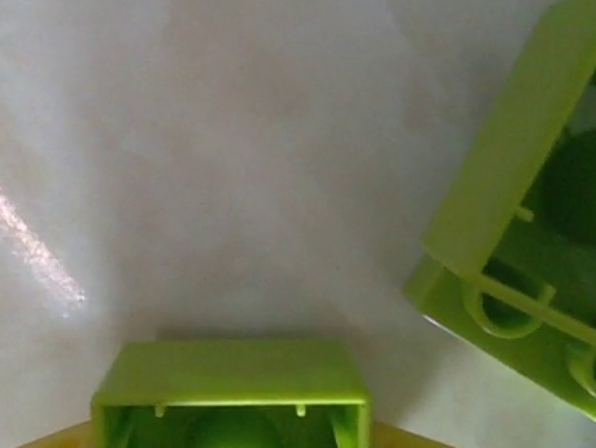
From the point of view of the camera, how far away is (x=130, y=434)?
0.269 feet

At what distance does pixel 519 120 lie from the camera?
7.1cm

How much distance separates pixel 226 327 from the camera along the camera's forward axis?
95 millimetres

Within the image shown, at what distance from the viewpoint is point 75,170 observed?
0.090 metres

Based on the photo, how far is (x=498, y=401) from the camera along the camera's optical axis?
9.8cm

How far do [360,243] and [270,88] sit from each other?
0.085 ft

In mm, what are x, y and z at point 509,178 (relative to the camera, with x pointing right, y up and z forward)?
(20, 4, 63)

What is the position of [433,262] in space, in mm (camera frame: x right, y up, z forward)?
(18, -5, 89)

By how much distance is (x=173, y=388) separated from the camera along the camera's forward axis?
0.076m

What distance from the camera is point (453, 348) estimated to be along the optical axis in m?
0.097

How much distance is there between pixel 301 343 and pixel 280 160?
1.04 inches

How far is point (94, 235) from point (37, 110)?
0.066 feet

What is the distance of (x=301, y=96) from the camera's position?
0.091 m

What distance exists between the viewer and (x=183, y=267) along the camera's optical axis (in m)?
0.093

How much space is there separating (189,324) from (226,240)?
14 millimetres

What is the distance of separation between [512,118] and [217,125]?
3.9cm

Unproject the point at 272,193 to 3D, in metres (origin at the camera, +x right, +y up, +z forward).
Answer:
(-0.004, 0.004, 0.092)

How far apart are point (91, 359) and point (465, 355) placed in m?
0.056
